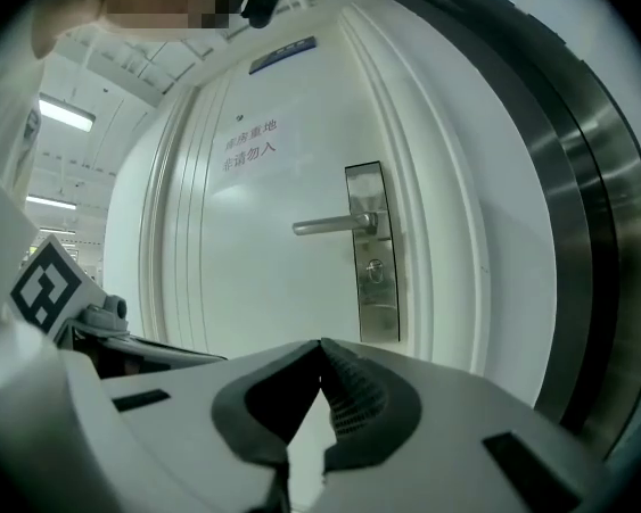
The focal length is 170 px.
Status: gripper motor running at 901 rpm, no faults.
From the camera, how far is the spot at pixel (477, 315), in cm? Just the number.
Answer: 19.2
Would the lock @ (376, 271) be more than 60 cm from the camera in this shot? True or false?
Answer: False
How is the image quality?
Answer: The view is well lit but strongly curved by a fisheye lens, with a pixelated patch at the top.
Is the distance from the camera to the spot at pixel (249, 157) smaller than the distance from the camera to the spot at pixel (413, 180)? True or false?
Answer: False
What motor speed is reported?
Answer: The reported motor speed is 901 rpm.
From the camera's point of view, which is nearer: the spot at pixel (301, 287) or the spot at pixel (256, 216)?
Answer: spot at pixel (301, 287)
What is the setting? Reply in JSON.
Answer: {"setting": "indoors, in front of a white door"}
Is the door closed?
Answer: Yes, it looks closed.
